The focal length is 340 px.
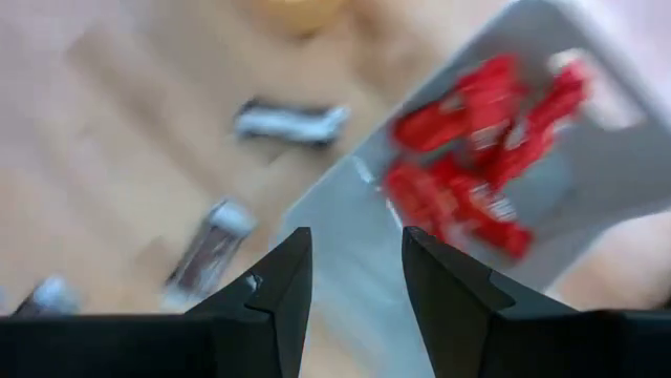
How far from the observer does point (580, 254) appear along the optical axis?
19.8cm

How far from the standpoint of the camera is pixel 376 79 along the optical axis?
0.807 feet

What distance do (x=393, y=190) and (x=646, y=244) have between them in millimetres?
201

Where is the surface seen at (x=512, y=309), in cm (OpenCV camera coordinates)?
(3.2, 2.2, 6.1)

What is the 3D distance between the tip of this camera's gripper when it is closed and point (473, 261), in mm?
35

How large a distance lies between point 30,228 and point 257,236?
0.514 feet

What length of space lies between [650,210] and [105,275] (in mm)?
343

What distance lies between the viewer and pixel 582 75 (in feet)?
0.604

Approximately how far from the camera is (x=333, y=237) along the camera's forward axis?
23.7 cm

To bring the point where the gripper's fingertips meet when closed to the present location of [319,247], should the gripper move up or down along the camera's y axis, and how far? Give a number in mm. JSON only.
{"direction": "down", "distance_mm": 23}

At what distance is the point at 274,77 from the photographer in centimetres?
24.2

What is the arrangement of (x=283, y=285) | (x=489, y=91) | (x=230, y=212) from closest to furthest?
(x=283, y=285), (x=489, y=91), (x=230, y=212)

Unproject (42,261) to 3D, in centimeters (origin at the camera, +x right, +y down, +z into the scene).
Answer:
(-20.3, 5.2, 23.6)

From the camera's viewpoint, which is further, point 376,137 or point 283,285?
point 376,137

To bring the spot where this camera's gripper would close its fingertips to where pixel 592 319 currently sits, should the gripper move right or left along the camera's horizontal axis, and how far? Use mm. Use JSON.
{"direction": "right", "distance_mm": 23}

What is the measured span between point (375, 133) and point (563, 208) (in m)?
0.135

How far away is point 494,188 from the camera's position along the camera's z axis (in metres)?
0.218

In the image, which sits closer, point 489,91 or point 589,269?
point 489,91

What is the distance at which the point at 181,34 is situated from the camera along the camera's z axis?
0.239 metres

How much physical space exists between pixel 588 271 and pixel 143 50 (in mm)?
359

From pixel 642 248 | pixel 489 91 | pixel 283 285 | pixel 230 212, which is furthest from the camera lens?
pixel 642 248

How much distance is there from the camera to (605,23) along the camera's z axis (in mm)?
253

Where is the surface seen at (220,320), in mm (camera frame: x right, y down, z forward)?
(-12, 14, 36)

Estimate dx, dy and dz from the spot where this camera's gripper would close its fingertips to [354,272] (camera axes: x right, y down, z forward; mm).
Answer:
(5, 42, 135)

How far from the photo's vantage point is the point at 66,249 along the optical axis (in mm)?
237

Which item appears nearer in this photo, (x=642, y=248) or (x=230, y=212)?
(x=230, y=212)

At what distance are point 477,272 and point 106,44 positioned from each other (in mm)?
275
